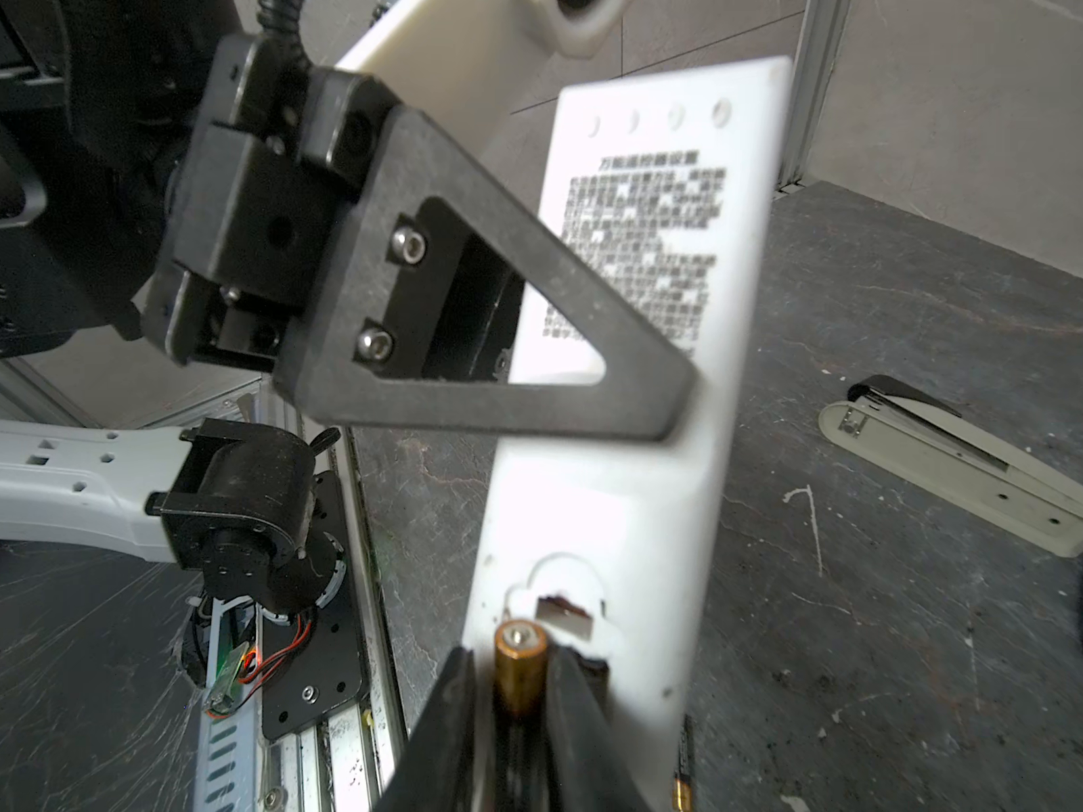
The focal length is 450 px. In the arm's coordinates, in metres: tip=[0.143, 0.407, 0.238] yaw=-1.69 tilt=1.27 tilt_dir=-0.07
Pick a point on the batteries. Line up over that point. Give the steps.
Batteries: pixel (520, 668)
Where the gripper would land: (506, 667)
Offset right in the picture ≈ 0.005 m
Offset up in the picture ≈ -0.004 m
Picture right, in the arm's axes = (cos(yaw), sin(yaw)) = (cos(-1.69), sin(-1.69)) = (-0.119, -0.993)
Picture up, in the arm's axes = (-sin(yaw), cos(yaw)) = (0.993, -0.119)
Move = offset right × picture right + offset up × picture up = 0.005 × (-0.119, -0.993) + (-0.004) × (0.993, -0.119) = (-0.005, -0.004) m
Goal = tip + move = (0.143, 0.407) + (-0.005, -0.004) = (0.138, 0.403) m
Length of the move = √((-0.005)² + (-0.004)²) = 0.006 m
Lined up before moving (within 0.02 m)? 0.006 < 0.02, so yes
